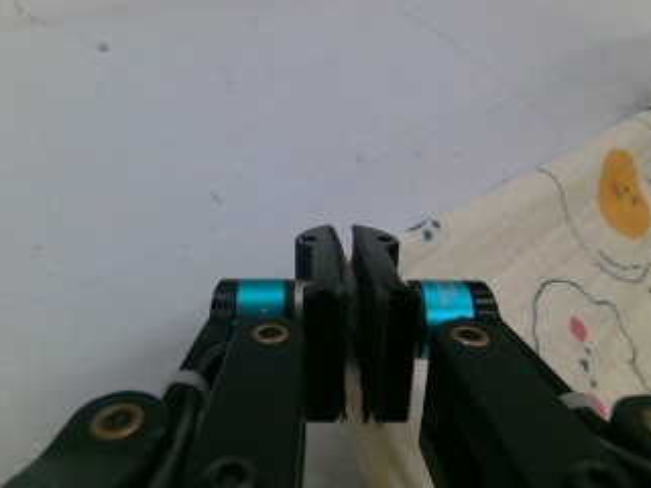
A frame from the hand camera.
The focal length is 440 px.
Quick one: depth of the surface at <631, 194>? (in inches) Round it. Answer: 8 in.
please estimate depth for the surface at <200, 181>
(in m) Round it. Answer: 0.16 m.
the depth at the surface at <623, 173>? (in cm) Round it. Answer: 21 cm.
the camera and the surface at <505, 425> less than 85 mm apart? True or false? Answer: True.
